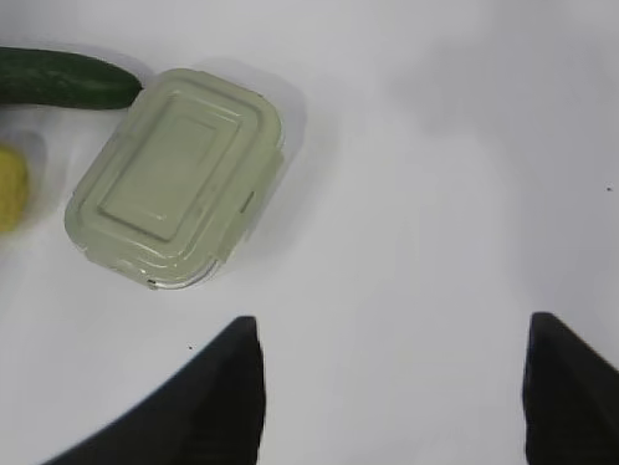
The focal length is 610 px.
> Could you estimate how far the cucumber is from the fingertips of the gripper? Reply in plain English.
The distance separating the cucumber from the fingertips is 43.1 cm.
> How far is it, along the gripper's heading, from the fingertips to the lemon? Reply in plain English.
In the pointing direction, the distance still to close between the jaws and the lemon is 31.2 cm.
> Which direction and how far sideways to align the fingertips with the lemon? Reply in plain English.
Laterally, the lemon lies away from the gripper tips by 25.7 cm left.
